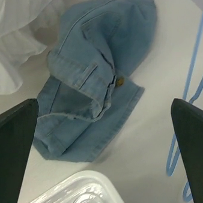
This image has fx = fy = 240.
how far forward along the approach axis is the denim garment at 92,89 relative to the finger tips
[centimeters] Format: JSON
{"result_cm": 16.4}

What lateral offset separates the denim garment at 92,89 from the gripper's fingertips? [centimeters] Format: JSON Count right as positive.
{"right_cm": -2.2}

